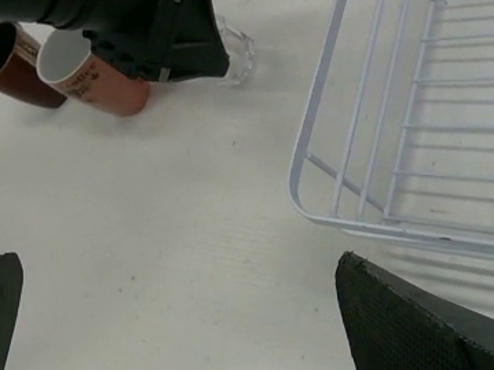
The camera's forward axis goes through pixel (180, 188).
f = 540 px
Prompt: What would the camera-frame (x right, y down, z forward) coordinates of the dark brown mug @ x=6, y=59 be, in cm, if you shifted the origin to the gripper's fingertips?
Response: (-17.1, -14.5, 38.5)

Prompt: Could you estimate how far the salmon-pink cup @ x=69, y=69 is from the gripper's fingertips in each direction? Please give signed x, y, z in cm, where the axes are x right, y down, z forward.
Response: (-9.4, -12.0, 31.4)

